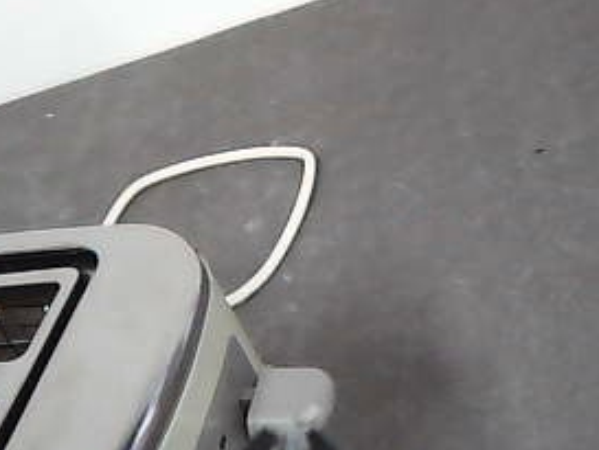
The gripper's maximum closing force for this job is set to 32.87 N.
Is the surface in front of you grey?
Yes, it's grey.

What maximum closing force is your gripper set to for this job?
My gripper's maximum closing force is set to 32.87 N.

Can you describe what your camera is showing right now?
A silver toaster with a lever on its end sits on a grey surface, with a pale cord looping out beside it.

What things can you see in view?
I can see part of a toaster, its lever, a pale cord and a grey surface.

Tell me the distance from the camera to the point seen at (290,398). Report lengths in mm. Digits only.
340

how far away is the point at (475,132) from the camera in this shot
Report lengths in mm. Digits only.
622

